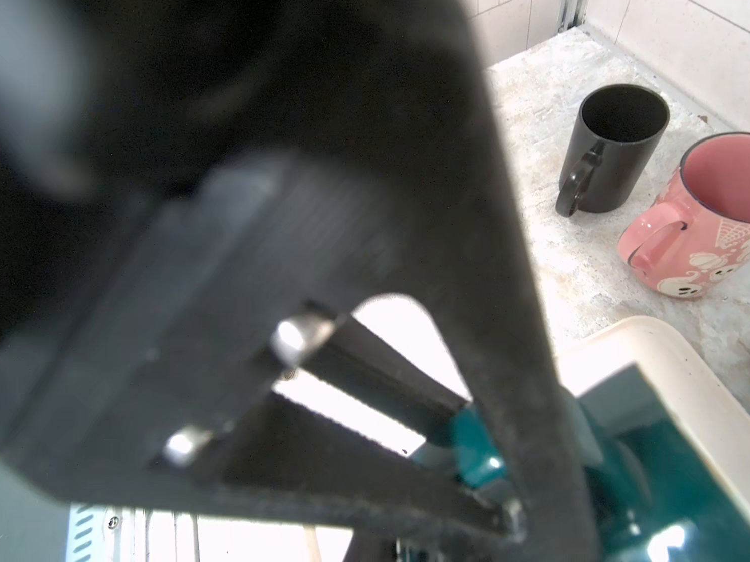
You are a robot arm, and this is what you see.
- To keep the pink mug at (743, 188) in the shot while discarding one half, right or left, which half goes?
- Left
- If this photo were printed on clear film and viewed from the back, would the pink mug at (743, 188) be on the left or right of the black mug at (622, 115)?
- Left
- Which border of the frame, right or left, lies nearest the black mug at (622, 115)?
- Right
